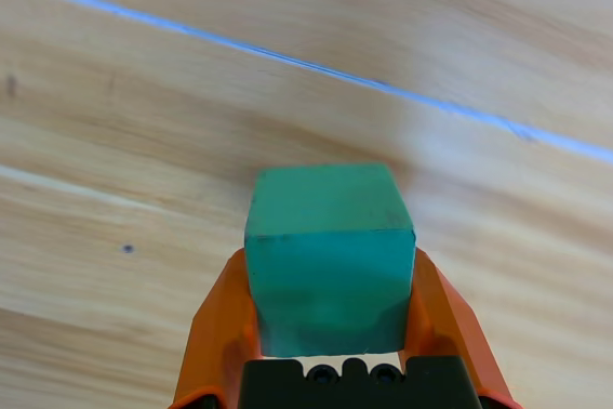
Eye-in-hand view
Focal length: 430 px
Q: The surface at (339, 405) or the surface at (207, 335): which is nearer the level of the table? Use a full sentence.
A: Of the surface at (339, 405) and the surface at (207, 335), the surface at (207, 335) is lower.
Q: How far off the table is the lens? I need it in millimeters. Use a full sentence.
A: The lens's height over the table is 142 mm.
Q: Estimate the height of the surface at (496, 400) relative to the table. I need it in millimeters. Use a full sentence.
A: The surface at (496, 400) is 85 mm above the table.
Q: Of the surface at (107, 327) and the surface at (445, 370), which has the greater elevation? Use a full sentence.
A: Of the surface at (107, 327) and the surface at (445, 370), the surface at (445, 370) is higher.
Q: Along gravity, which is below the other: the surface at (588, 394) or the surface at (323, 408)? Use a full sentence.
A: The one that's lower is the surface at (588, 394).
